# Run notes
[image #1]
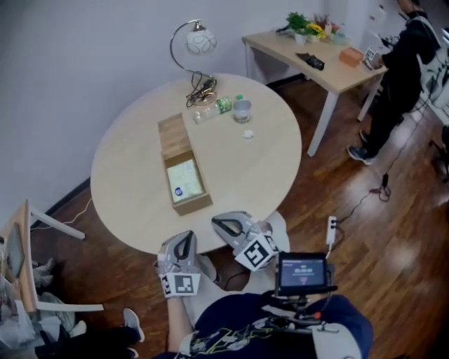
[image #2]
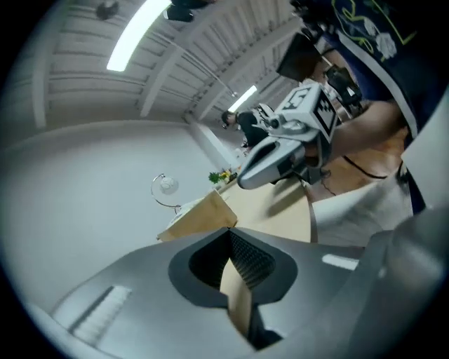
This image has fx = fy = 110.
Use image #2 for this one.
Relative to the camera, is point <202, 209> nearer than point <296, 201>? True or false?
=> False.
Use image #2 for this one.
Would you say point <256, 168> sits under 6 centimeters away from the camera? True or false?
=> False.
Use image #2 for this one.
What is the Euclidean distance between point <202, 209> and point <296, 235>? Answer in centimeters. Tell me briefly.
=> From point <202, 209> to point <296, 235> it is 14.5 centimeters.
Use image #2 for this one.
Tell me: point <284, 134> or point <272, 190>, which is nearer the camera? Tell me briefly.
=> Between point <284, 134> and point <272, 190>, the one that comes first in depth is point <284, 134>.
